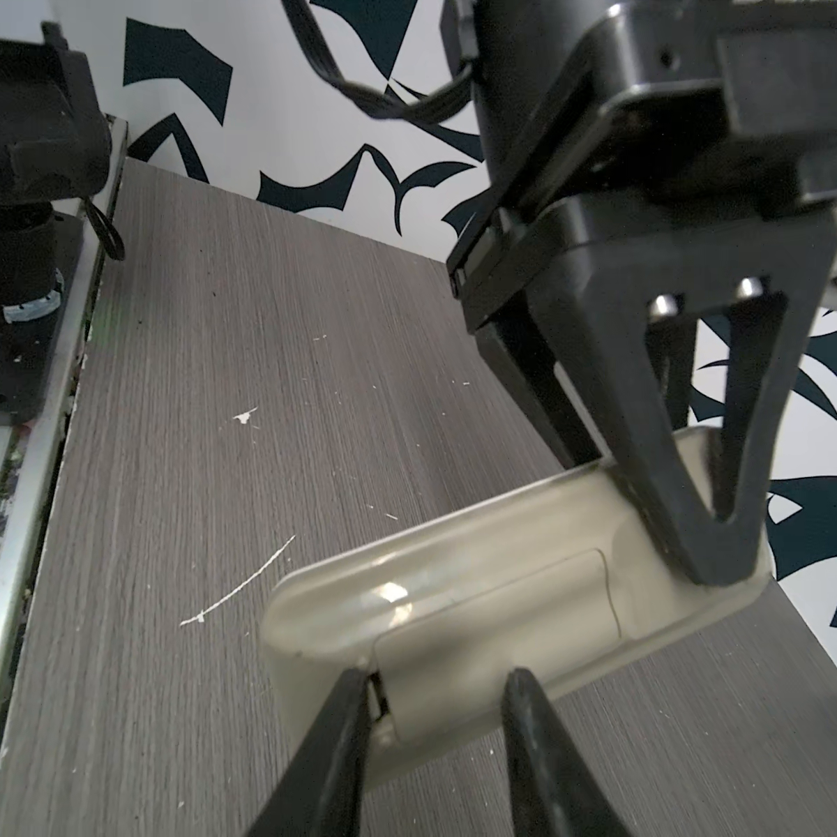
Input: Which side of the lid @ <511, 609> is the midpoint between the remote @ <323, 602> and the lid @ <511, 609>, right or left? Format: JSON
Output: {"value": "left"}
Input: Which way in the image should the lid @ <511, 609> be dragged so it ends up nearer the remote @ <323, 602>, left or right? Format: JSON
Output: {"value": "left"}
